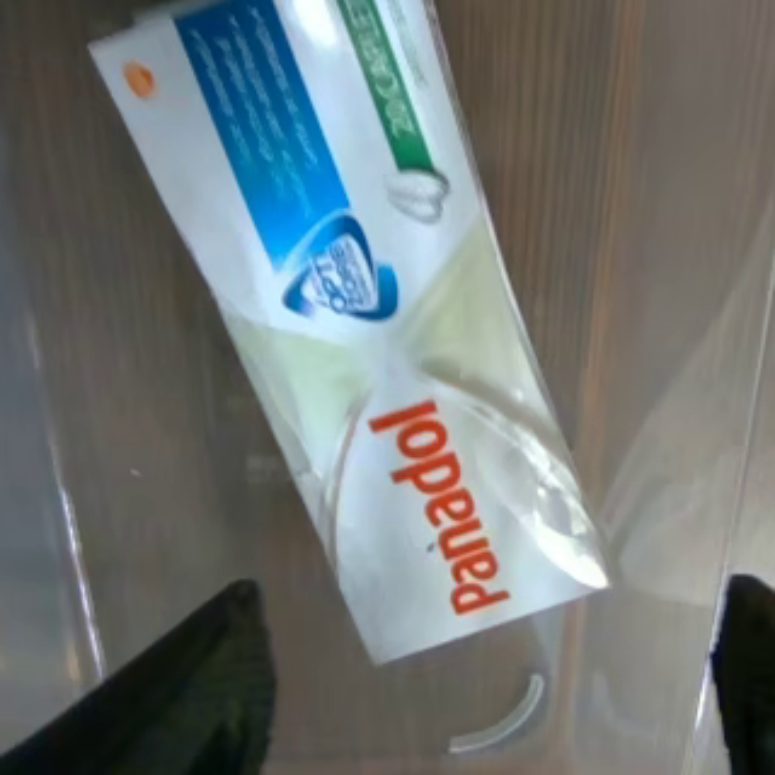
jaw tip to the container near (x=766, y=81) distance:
4.6 inches.
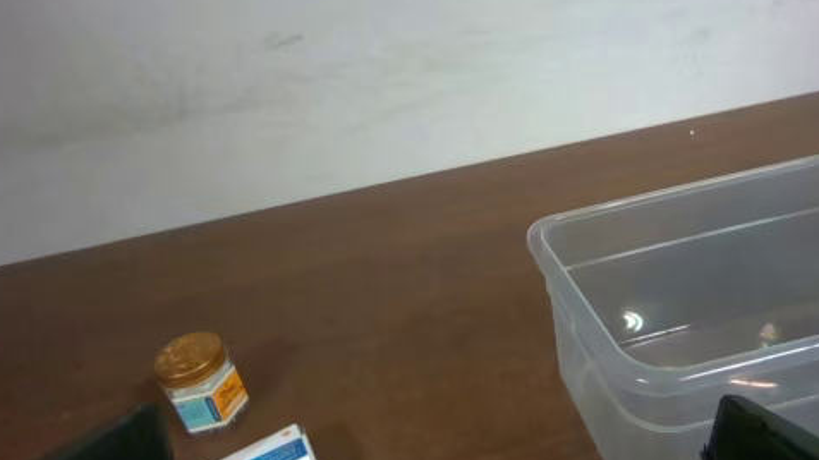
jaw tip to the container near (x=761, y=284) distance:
12.5 inches.
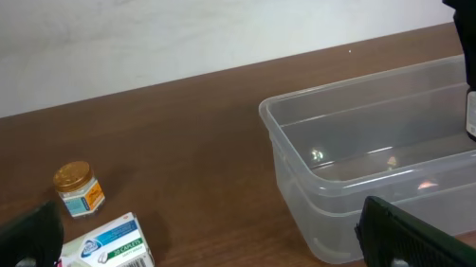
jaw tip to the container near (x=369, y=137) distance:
11.9 inches.
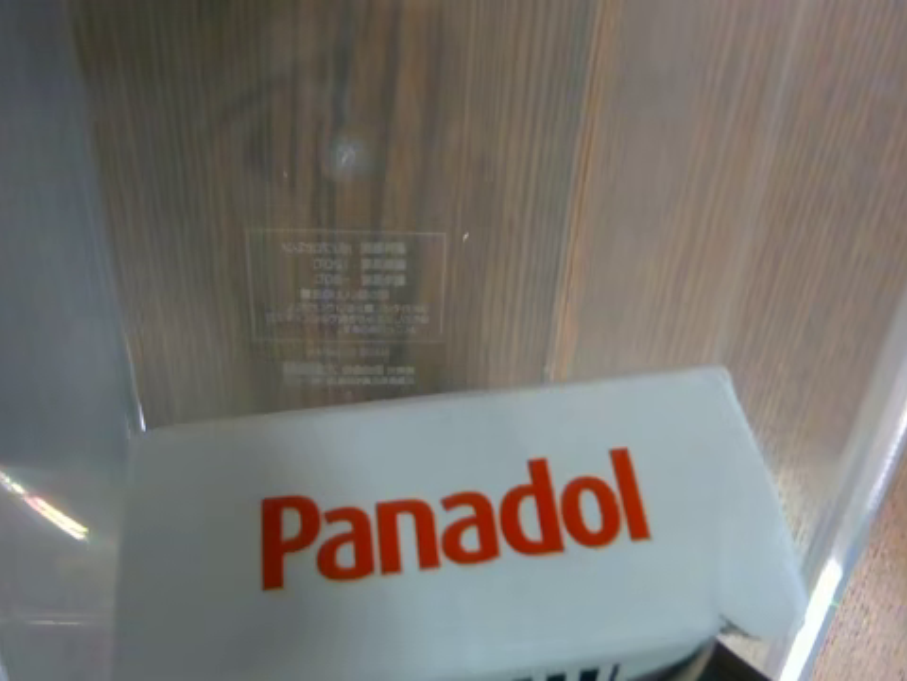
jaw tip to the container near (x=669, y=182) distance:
4.3 inches.
